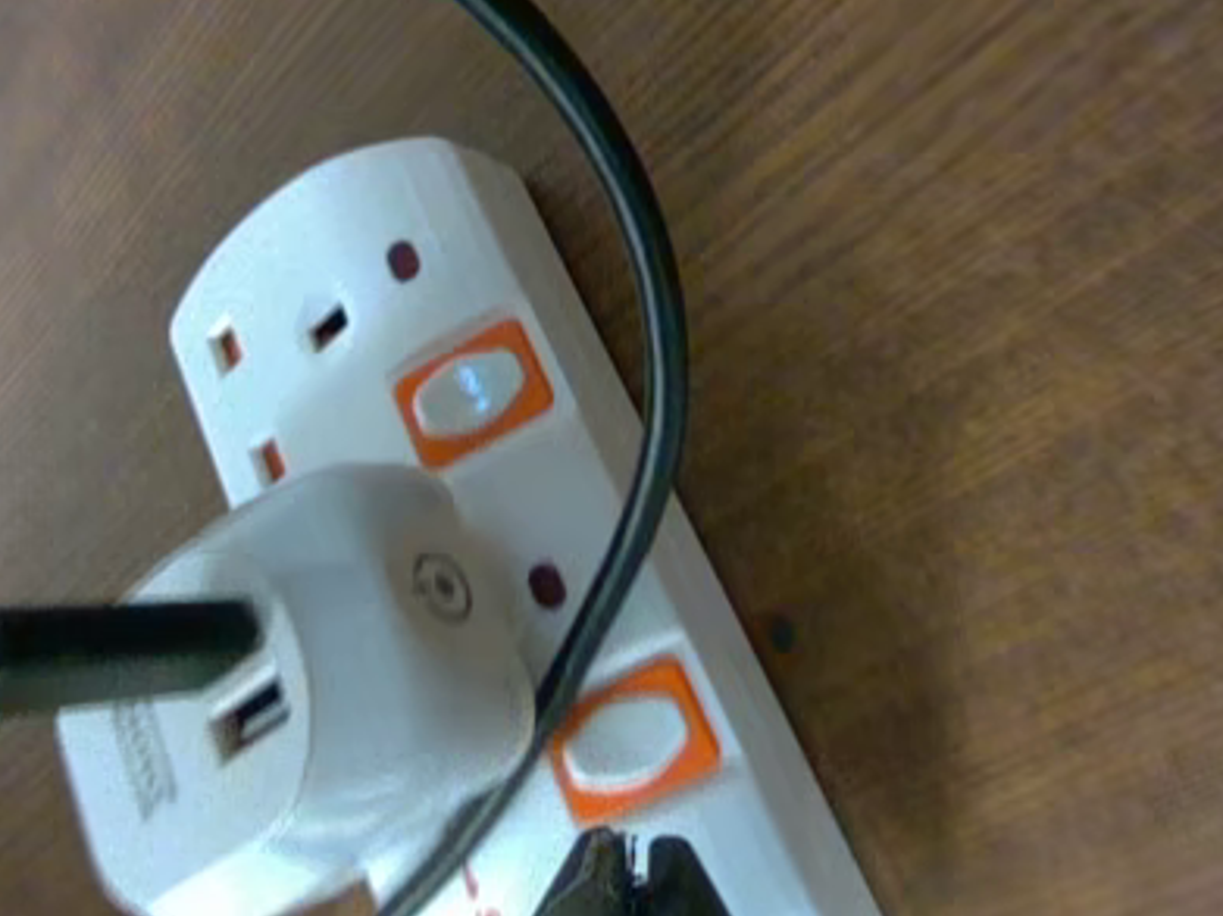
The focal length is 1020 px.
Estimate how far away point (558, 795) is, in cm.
13.8
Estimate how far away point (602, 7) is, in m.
0.171
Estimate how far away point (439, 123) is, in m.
0.189
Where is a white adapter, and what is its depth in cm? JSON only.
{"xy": [254, 783], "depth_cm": 12.1}
